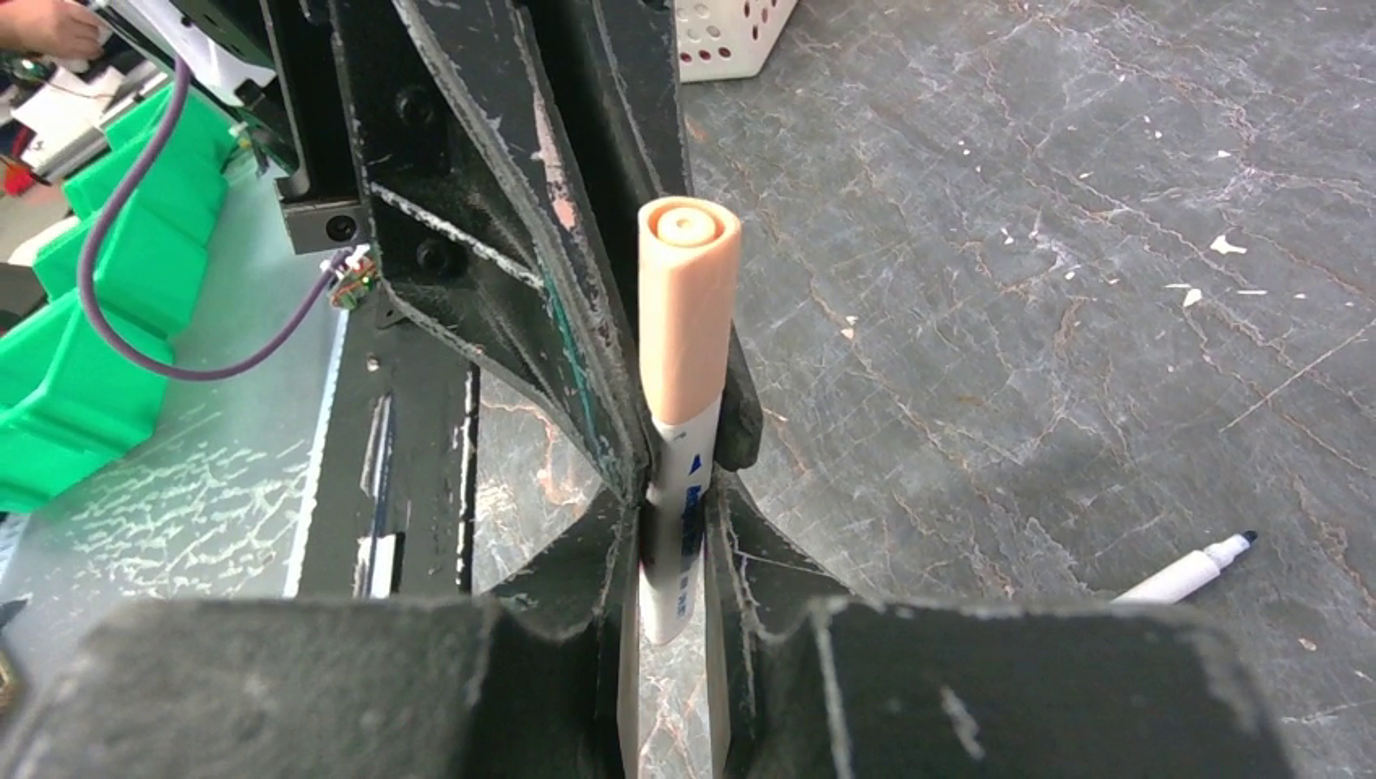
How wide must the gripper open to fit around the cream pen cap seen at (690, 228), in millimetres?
Roughly 11mm.

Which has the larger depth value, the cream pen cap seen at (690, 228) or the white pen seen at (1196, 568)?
The white pen.

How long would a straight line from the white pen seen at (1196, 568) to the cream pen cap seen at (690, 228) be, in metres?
Roughly 0.214m.

